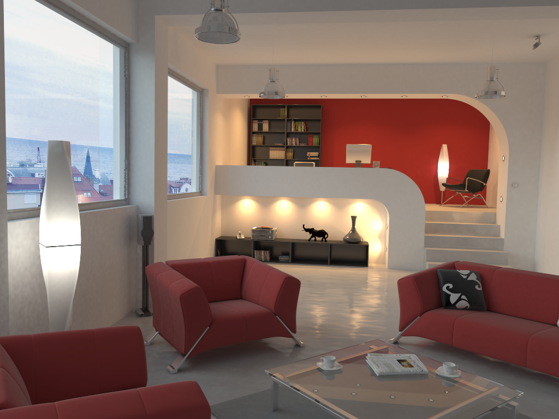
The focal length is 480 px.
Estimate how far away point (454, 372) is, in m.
3.14
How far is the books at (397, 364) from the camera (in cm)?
328.6
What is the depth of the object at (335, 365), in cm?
324.1
